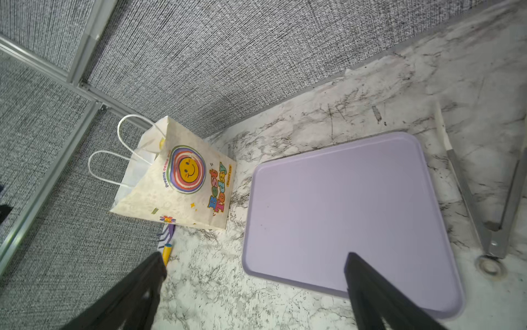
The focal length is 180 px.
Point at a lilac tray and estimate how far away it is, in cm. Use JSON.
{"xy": [342, 214], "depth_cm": 36.2}
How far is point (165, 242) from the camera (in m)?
0.723
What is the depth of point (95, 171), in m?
0.692
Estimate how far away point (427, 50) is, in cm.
38.2
